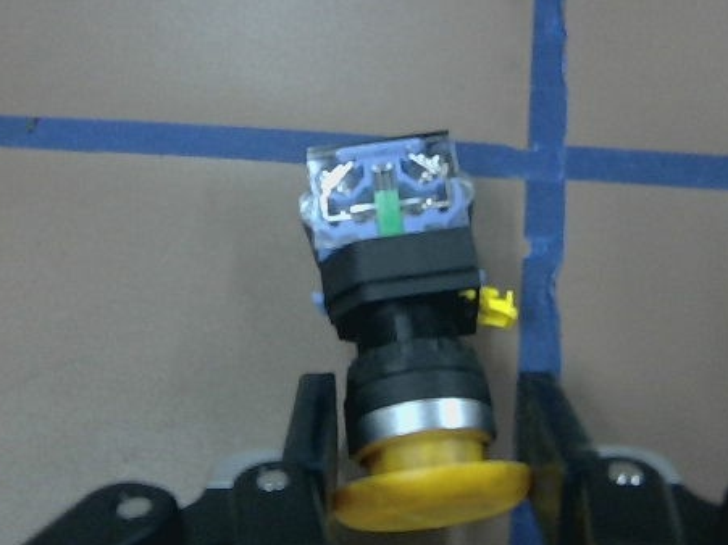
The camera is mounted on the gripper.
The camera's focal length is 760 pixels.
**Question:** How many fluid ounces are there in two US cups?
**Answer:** There are 16 US fluid ounces in two US cups.

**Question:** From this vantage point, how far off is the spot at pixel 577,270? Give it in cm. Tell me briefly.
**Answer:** Roughly 17.8 cm.

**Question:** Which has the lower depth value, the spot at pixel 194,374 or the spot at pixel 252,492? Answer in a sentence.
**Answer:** The spot at pixel 252,492 is closer to the camera.

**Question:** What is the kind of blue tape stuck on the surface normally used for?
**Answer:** It is normally used for masking or marking off areas on a surface.

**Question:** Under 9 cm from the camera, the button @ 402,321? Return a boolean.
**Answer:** False

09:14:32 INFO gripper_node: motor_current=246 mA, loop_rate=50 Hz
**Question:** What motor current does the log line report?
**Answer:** The log line reports a motor current of 246 mA.

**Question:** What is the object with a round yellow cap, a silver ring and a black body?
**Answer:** It is a push-button switch.

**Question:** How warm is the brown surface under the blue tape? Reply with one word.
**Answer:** Unknown

